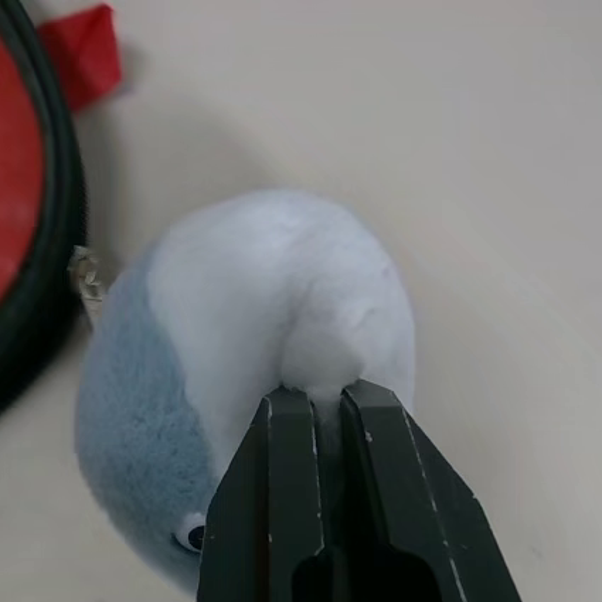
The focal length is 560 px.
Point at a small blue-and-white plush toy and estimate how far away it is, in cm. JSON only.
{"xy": [234, 313], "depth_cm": 9.7}
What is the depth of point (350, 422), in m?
0.081
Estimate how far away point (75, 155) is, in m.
0.162
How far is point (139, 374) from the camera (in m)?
0.097
